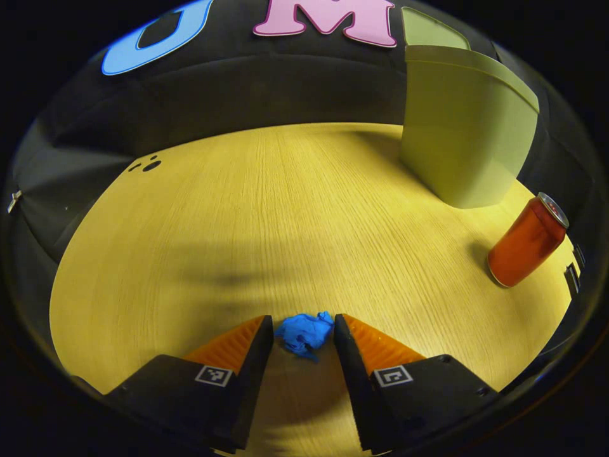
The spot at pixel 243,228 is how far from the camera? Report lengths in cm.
21.8cm.
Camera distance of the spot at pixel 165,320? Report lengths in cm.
That's 13.3cm.
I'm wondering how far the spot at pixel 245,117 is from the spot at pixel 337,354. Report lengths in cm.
roughly 58.2cm
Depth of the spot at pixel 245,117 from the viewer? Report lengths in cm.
45.3cm.
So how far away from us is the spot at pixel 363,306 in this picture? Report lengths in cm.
Roughly 15.2cm from the viewpoint.
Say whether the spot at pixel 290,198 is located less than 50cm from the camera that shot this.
Yes
